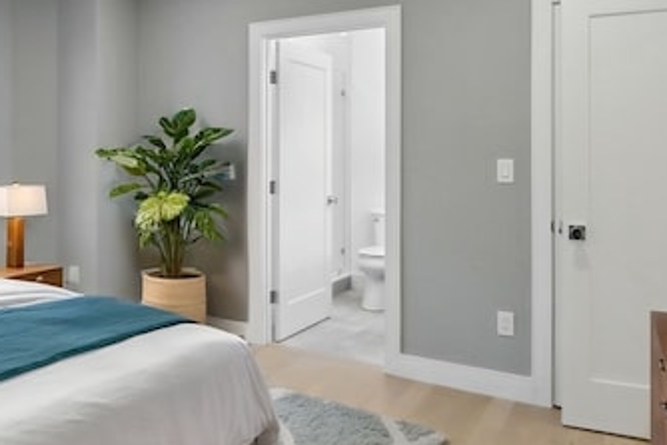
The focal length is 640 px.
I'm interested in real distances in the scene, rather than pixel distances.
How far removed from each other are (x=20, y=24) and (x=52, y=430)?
350 cm

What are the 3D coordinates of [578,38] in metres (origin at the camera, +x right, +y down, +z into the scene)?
(1.15, -0.90, 3.26)

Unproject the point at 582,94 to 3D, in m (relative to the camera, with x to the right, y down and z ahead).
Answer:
(1.17, -0.63, 3.28)

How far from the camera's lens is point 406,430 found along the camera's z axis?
10.4ft

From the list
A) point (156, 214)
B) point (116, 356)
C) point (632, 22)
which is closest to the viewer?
point (116, 356)

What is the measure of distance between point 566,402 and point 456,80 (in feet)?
5.57

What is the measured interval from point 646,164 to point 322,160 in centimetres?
239

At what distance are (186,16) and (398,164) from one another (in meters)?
1.87

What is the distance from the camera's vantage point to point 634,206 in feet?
10.7

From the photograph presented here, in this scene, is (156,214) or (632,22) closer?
(632,22)

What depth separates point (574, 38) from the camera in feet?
10.7

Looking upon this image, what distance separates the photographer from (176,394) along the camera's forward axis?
210 centimetres

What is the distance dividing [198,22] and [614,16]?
2.54 metres

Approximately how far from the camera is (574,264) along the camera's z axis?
11.1 ft

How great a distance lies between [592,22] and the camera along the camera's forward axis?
323 centimetres

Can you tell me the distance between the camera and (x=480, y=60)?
3.57 m

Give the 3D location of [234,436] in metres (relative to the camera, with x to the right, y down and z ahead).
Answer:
(-0.36, 0.75, 2.33)

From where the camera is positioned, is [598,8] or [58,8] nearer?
[598,8]

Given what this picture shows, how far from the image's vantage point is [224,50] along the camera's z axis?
4264 mm

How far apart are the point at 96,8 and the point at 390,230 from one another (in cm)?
248

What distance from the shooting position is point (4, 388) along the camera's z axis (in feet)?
5.97

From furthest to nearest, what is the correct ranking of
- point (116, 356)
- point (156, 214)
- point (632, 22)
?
point (156, 214) → point (632, 22) → point (116, 356)
